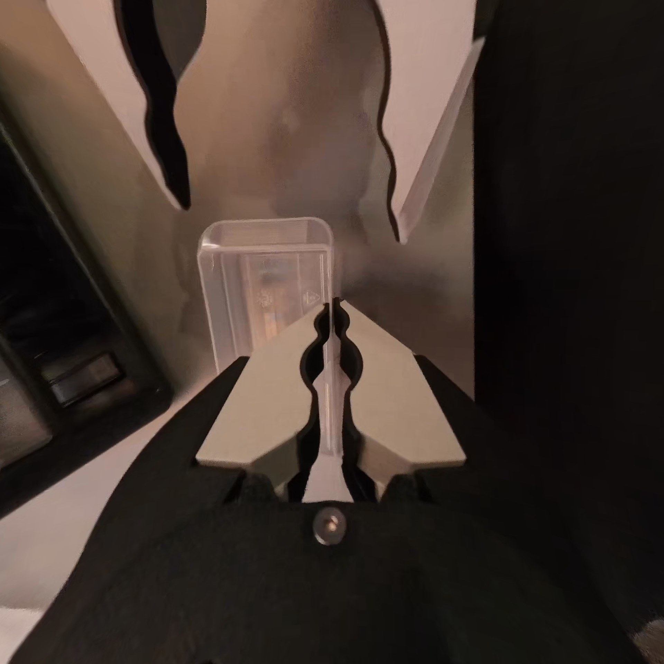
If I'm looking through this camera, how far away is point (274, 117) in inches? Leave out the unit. 5.9
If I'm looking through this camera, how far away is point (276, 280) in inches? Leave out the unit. 6.0
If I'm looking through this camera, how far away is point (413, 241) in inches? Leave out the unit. 5.9
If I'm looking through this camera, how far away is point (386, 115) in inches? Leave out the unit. 3.0
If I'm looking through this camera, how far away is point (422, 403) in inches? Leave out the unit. 3.0
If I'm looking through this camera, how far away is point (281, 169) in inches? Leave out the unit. 6.1
